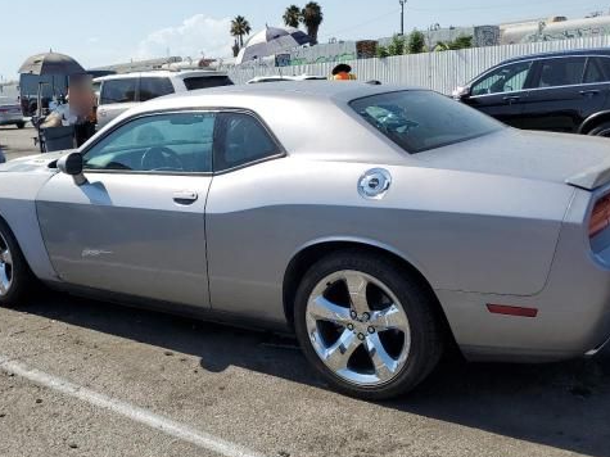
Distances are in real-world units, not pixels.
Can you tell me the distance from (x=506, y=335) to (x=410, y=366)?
471 mm

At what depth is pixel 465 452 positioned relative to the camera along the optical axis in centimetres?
294

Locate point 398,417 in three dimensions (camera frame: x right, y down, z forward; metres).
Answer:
(0.45, 0.90, 3.26)

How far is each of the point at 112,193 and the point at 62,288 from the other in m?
0.98

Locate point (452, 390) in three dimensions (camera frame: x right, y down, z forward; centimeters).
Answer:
(75, 83, 350)

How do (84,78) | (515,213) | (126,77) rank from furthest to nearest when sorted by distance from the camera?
(126,77) → (84,78) → (515,213)

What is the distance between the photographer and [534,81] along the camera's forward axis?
919 cm

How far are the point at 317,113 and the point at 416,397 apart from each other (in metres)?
1.54

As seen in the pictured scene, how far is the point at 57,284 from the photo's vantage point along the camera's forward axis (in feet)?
15.4

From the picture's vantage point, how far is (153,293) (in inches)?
162

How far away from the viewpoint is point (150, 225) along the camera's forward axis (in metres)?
3.93

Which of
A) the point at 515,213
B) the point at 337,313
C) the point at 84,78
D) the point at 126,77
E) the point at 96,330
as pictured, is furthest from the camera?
the point at 126,77

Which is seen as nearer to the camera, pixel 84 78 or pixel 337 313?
pixel 337 313

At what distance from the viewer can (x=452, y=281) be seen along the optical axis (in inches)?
120

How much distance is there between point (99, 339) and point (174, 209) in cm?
119

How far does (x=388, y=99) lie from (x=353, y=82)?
400mm

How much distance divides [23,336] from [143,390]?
1.33 meters

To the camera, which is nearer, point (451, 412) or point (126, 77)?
point (451, 412)

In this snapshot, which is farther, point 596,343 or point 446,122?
point 446,122

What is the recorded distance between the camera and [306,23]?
61014mm

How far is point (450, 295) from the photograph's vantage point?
121 inches

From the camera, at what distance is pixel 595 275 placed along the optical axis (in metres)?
2.81

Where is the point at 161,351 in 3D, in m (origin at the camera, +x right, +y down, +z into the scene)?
(-0.89, 0.76, 4.17)
